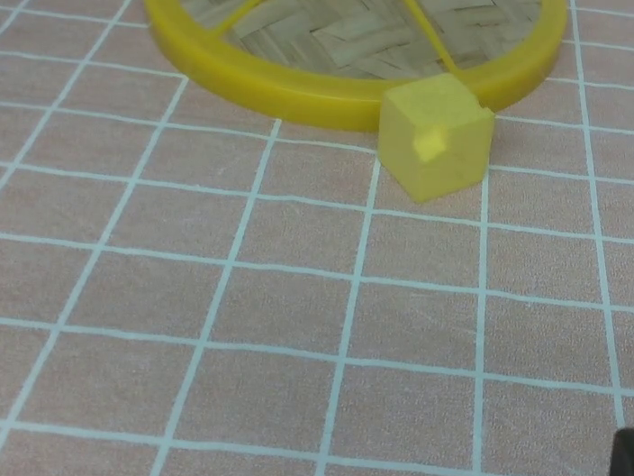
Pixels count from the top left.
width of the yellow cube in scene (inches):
2.2
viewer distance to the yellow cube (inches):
13.7
